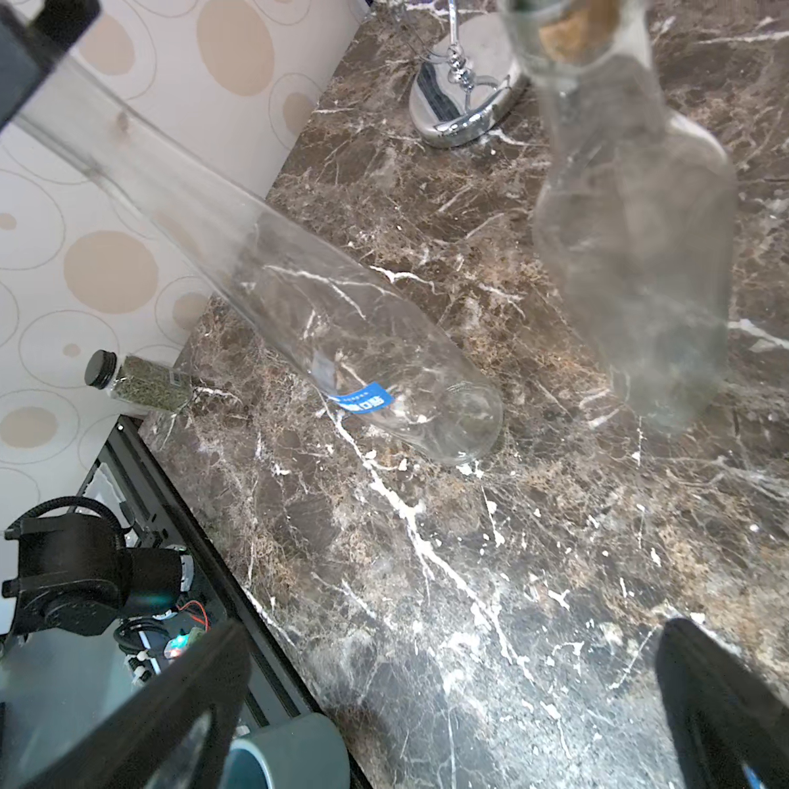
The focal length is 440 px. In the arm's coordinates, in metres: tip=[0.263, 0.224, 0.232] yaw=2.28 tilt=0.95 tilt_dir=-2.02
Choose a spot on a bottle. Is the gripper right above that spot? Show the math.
Bottle: pixel (636, 204)
Where the gripper would land: (628, 604)
Gap right in the image ≈ 0.049 m
Gap up in the image ≈ 0.105 m
Image right, in the arm's axes = (cos(yaw), sin(yaw)) = (cos(2.28), sin(2.28)) = (-0.651, 0.759)
Image up, in the arm's axes = (-sin(yaw), cos(yaw)) = (-0.759, -0.651)
Move = gap right * image right + gap up * image up = 0.049 * (-0.651, 0.759) + 0.105 * (-0.759, -0.651) = (-0.112, -0.031) m
Target = tip + move = (0.263, 0.224) + (-0.112, -0.031) = (0.151, 0.193) m
Distance to move = sqrt((-0.112)^2 + (-0.031)^2) = 0.116 m
Lined up (within 0.02 m)? 0.116 >= 0.02, so no
